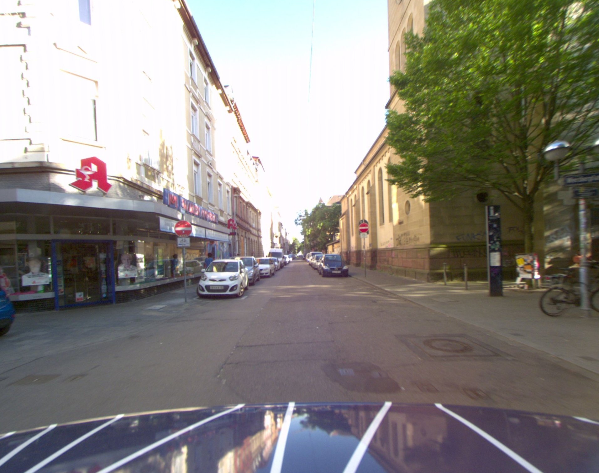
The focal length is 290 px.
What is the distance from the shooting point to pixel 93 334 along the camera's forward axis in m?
6.43

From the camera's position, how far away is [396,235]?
57.4 feet

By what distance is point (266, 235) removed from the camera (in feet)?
174

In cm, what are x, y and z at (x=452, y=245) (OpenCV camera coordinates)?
(683, 45, 1290)

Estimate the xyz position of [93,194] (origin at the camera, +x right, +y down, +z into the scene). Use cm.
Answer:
(-647, -128, 895)

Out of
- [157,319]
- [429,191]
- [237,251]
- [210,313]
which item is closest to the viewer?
[157,319]

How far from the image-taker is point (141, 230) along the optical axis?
42.5ft

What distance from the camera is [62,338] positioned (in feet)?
20.2

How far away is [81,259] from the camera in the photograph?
14.6 metres

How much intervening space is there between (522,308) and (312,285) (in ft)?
27.2

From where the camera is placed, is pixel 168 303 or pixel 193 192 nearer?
pixel 168 303

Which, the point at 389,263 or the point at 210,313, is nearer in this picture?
the point at 210,313

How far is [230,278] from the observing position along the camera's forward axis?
35.0ft

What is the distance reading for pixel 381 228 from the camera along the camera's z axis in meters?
22.2

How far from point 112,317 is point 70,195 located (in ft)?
12.8

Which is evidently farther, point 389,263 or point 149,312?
point 389,263

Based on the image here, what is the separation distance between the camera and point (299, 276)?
63.2 feet

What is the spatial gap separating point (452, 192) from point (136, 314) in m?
11.4

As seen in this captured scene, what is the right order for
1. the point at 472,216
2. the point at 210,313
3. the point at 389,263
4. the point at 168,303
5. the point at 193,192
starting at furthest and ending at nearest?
the point at 389,263 → the point at 193,192 → the point at 472,216 → the point at 168,303 → the point at 210,313

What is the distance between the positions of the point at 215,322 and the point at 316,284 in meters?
7.41

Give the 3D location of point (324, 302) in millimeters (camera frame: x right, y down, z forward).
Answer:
(821, 2123, 9064)

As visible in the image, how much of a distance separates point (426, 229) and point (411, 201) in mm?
2215

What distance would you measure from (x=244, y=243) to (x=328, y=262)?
571 inches
